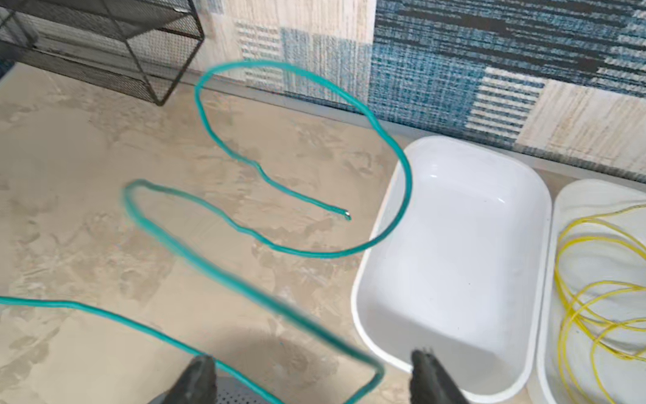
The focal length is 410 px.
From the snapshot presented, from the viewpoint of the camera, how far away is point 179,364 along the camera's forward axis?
446 millimetres

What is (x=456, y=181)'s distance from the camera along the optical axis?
52.0cm

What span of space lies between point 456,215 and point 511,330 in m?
0.132

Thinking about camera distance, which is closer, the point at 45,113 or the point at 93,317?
the point at 93,317

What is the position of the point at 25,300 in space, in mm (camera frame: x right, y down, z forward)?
(-343, 103, 481)

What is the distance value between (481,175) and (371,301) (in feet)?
0.646

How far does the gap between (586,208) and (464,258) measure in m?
0.143

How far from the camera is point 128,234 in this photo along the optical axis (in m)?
0.514

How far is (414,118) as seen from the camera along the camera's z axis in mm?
591

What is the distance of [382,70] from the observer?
1.780 ft

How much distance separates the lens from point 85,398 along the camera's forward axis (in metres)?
0.434

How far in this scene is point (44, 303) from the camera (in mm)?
478

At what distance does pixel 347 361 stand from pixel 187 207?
0.853 ft

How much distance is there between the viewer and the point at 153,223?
1.703 ft

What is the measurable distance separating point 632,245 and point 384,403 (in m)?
0.323

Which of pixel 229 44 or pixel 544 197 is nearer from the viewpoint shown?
pixel 544 197

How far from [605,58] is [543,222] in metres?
0.180

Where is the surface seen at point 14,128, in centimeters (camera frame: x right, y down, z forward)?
(-46.3, -10.5, 59.8)

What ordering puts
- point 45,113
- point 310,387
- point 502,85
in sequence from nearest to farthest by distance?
point 310,387, point 502,85, point 45,113

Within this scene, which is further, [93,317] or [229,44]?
[229,44]

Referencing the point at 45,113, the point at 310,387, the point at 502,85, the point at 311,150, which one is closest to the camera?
the point at 310,387

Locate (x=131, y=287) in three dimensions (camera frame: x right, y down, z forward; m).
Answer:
(-0.222, 0.089, 0.484)

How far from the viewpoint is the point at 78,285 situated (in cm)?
48.7
